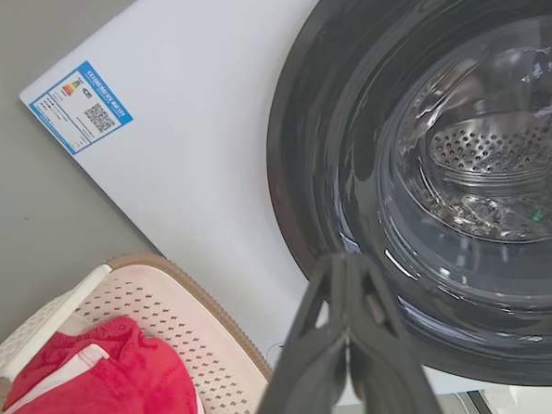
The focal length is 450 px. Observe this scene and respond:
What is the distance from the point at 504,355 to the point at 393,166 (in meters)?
0.273

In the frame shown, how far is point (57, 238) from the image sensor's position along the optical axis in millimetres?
604

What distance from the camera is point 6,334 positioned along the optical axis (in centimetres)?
51.7

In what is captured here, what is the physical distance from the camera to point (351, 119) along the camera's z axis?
43.6 cm

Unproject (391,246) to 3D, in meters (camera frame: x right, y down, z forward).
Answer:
(0.132, 0.045, 0.509)

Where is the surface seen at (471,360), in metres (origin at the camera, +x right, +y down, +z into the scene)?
(0.242, 0.192, 0.528)

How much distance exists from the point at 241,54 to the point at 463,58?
0.216 meters

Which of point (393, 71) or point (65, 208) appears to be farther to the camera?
point (65, 208)

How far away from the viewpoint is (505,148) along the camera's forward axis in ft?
1.510

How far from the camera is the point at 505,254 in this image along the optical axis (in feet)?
1.699

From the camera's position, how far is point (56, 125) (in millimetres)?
624

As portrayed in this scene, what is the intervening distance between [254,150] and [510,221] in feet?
1.011

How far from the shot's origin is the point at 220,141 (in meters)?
0.538

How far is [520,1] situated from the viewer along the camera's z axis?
0.344 m

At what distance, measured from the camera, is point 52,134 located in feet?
2.091

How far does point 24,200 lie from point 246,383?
348 mm

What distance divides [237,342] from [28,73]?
0.449 meters

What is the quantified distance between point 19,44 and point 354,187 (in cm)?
50.2

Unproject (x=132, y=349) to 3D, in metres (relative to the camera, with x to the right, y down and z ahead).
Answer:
(-0.158, 0.158, 0.525)
